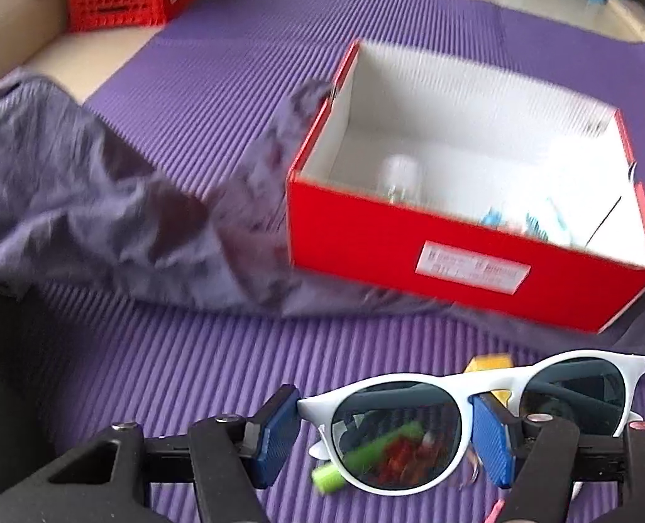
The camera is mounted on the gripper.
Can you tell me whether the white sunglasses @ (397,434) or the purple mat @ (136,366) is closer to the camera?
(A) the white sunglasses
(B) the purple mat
(A)
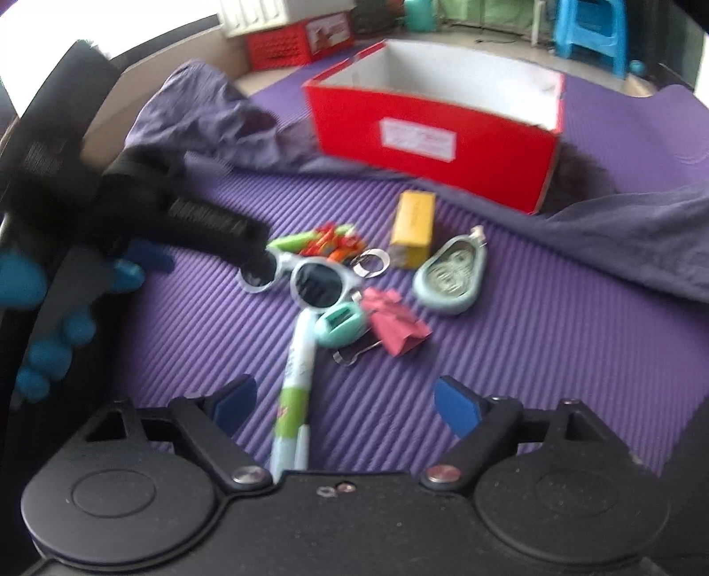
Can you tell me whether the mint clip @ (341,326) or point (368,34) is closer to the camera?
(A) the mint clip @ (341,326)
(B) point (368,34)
(A)
